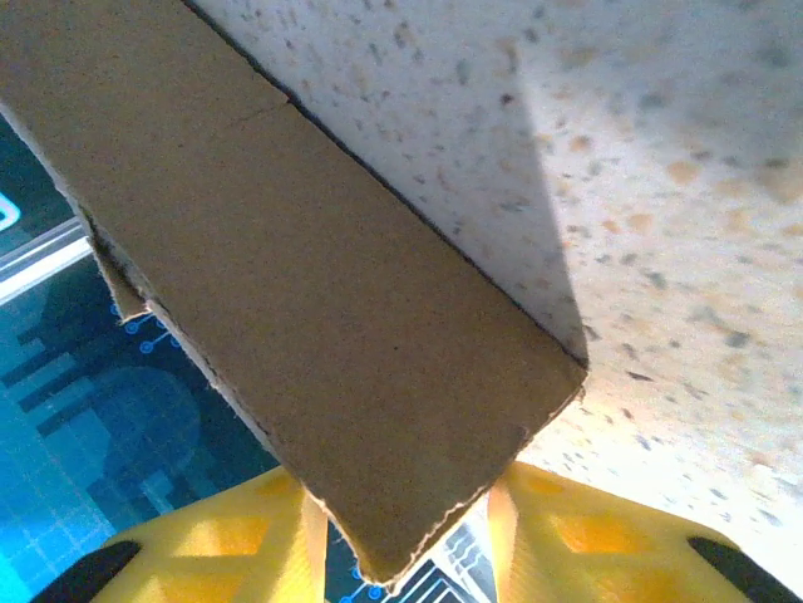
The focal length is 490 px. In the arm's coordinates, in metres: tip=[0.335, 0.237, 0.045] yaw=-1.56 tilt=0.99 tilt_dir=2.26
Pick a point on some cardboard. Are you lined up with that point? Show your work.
Cardboard: at (394, 380)
Going straight down, the gripper lands at: (540, 373)
Offset right in the picture ≈ -0.013 m
Offset up in the picture ≈ 0.019 m
Picture right, in the arm's axes = (cos(yaw), sin(yaw)) = (cos(-1.56), sin(-1.56)) = (0.011, -1.000)
Picture up, in the arm's axes = (-sin(yaw), cos(yaw)) = (1.000, 0.011)
Move = offset right × picture right + offset up × picture up = -0.013 × (0.011, -1.000) + 0.019 × (1.000, 0.011) = (0.019, 0.013) m
New position = tip + move = (0.335, 0.237) + (0.019, 0.013) = (0.354, 0.250) m
Distance to move = √(0.019² + 0.013²) = 0.023 m
Lined up (within 0.02 m)? 0.023 ≥ 0.02, so no
